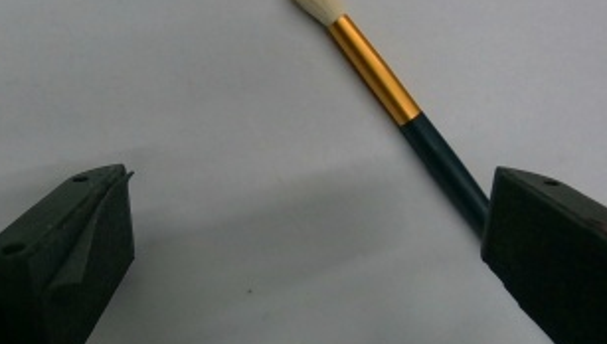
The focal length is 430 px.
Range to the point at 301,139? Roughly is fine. Approx. 122 mm
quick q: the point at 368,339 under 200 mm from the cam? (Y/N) Y
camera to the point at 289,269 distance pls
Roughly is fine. Approx. 116 mm
